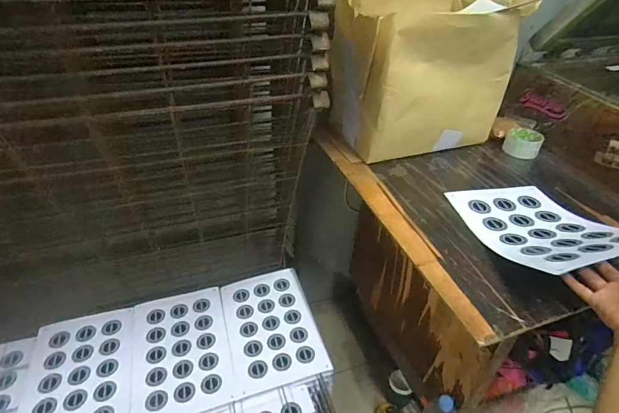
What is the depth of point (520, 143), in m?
0.909
